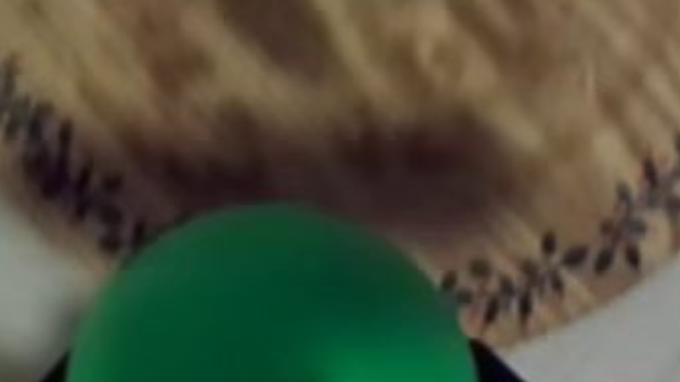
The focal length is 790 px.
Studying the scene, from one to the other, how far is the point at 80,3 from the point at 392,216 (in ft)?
0.43

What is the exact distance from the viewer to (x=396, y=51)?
258 mm

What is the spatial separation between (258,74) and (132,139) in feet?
0.16

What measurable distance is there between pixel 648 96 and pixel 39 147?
0.710 ft

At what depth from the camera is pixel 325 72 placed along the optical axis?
10.24 inches

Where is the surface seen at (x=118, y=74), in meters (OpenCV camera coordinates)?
(-0.076, -0.040, 0.262)

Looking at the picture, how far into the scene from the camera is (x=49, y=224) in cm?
27.6

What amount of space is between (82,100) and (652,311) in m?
0.22

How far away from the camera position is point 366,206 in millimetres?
270

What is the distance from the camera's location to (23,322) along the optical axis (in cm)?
28.8

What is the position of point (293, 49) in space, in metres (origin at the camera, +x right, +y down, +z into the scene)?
(-0.015, -0.047, 0.259)

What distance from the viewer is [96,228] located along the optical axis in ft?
0.90

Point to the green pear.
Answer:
(270, 362)

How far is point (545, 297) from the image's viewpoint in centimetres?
27.5

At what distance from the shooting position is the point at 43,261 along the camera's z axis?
0.923ft
